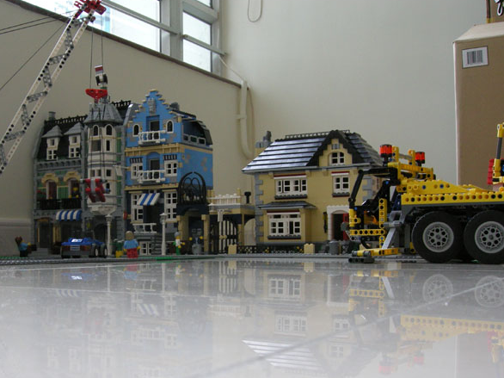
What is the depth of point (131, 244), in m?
1.062
